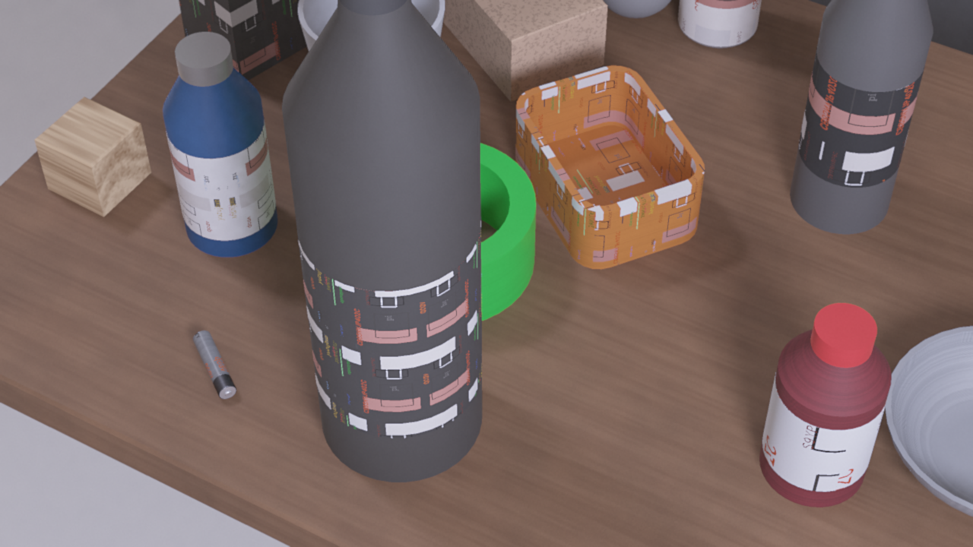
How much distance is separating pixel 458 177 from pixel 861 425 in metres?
0.246

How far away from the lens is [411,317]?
80.0cm

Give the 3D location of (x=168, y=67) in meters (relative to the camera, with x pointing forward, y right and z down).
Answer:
(1.117, -0.209, -0.135)

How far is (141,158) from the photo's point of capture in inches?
40.76

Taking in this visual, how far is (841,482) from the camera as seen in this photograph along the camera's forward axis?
874mm

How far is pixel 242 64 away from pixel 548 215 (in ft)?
0.755

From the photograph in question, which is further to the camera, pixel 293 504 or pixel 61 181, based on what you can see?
pixel 61 181

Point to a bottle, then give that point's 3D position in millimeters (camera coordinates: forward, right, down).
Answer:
(219, 150), at (941, -148, -68)

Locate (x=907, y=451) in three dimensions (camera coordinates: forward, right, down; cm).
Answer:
(89.2, 22.1, 9.4)

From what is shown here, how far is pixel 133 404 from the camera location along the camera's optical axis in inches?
36.80

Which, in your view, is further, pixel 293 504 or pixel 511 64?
pixel 511 64

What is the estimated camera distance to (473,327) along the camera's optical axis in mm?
844

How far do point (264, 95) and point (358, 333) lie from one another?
1.093ft

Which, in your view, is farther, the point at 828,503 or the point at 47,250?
the point at 47,250

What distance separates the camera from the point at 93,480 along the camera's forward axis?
1.836 metres

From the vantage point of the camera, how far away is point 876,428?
0.855 metres

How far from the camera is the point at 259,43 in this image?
109.5 cm

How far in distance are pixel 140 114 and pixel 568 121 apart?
0.900 ft
